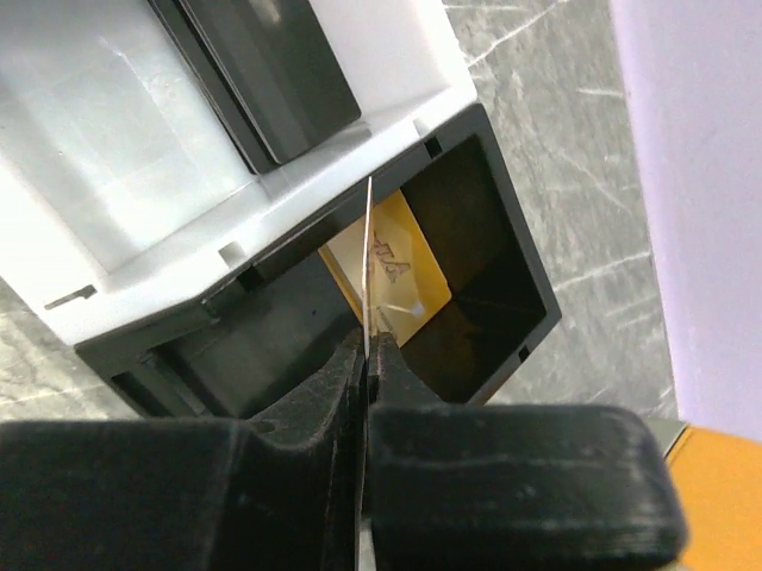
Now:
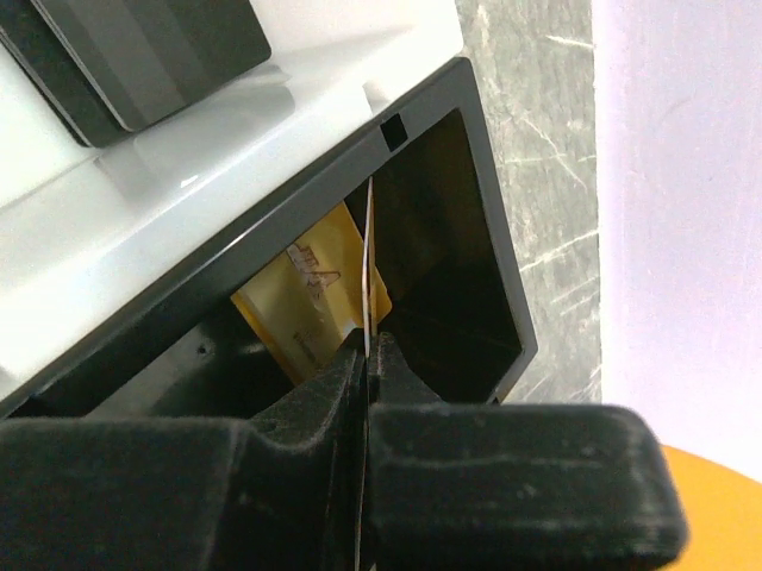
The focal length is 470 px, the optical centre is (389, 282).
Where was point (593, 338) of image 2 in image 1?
[658, 356]
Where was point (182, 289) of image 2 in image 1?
[316, 223]
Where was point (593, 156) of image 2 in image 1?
[636, 185]
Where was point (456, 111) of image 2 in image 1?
[475, 135]
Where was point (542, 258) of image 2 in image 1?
[591, 273]
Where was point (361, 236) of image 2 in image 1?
[425, 239]
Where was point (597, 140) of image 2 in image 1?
[640, 172]
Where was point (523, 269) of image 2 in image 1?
[571, 281]
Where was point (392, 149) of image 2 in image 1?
[432, 157]
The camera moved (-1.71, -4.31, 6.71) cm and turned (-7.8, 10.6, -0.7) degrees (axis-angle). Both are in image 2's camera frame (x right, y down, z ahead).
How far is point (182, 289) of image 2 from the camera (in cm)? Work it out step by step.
In image 1: (316, 223)
Lens distortion: small
Without the rotation = (316, 223) rotated by (7.8, -10.6, 0.7) degrees = (221, 150)
Shift in y = 150 - 289 = -139 px
Pixels from centre = 150 - 282 = -132 px
Depth = (focal length × move down - pixels from centre × move ahead) / shift = (470 × (-4.31) - (-132) × 6.71) / (-139) = (-2025.7 - (-885.72)) / (-139) = -1139.98 / (-139) = 8.2 cm
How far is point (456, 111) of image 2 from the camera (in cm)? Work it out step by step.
In image 1: (475, 135)
Lens distortion: small
Without the rotation = (475, 135) rotated by (7.8, -10.6, 0.7) degrees = (391, 65)
Shift in x = 391 - 456 = -65 px
Pixels from centre = 391 - 389 = 2 px
Depth = (focal length × move right - pixels from centre × move ahead) / shift = (470 × (-1.71) - 2 × 6.71) / (-65) = (-803.7 - 13.42) / (-65) = -817.12 / (-65) = 12.6 cm
